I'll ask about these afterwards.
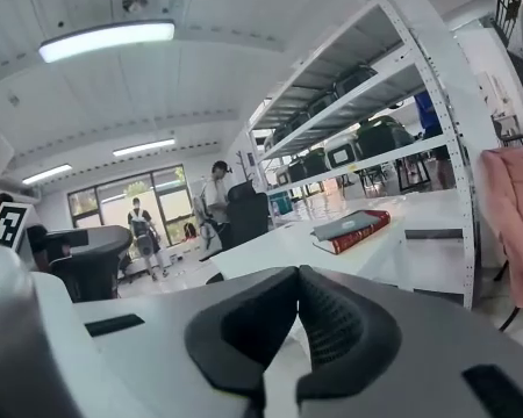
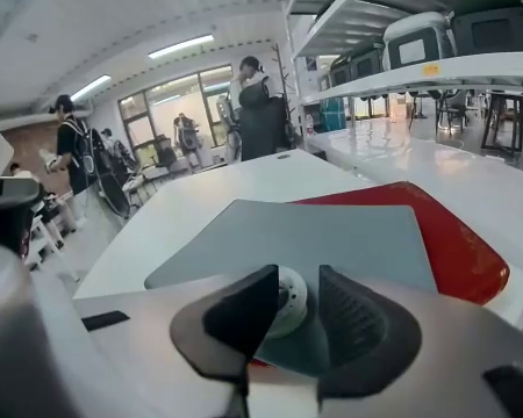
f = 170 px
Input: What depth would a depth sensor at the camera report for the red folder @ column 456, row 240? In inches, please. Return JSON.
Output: {"estimate_in": 4.0}
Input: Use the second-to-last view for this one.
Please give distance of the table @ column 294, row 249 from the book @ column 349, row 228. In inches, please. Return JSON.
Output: {"estimate_in": 11.4}
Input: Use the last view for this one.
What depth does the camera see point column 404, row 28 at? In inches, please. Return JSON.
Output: {"estimate_in": 12.2}
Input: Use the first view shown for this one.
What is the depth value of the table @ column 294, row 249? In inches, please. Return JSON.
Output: {"estimate_in": 30.7}
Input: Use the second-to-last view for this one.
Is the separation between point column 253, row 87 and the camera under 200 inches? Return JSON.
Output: {"estimate": true}
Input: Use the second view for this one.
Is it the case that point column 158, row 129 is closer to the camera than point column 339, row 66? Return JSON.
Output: {"estimate": false}
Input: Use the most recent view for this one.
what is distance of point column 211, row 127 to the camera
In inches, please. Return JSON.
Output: {"estimate_in": 192.8}
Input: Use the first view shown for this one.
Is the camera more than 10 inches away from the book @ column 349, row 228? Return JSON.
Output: {"estimate": true}
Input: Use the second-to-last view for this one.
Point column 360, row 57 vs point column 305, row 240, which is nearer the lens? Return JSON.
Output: {"estimate": "point column 305, row 240"}
